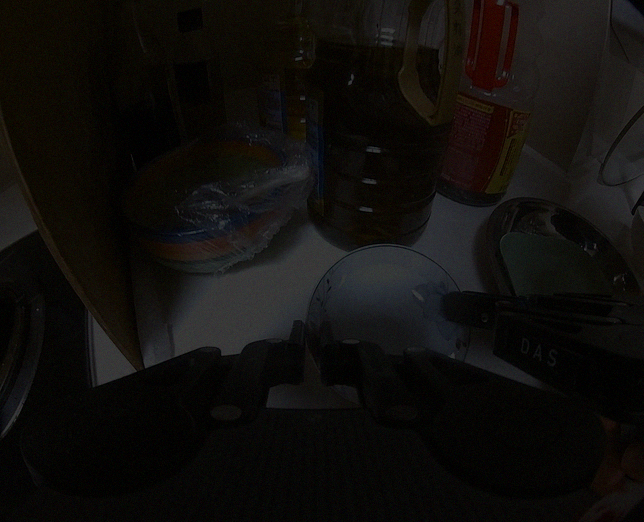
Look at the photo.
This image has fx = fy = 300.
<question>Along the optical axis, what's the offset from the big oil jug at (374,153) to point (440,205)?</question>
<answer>11.2 cm.</answer>
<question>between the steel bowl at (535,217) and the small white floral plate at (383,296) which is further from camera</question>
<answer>The steel bowl.</answer>
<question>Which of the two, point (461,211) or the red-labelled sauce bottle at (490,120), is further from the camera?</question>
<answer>Point (461,211).</answer>
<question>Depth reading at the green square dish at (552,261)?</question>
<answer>22.7 cm.</answer>
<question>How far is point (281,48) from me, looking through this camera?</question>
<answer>23.3 cm.</answer>
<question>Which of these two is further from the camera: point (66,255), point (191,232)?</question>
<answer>Point (191,232).</answer>
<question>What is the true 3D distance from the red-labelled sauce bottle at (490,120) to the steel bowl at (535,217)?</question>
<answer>10.8 cm.</answer>
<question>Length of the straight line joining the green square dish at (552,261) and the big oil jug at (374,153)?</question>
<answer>21.5 cm.</answer>
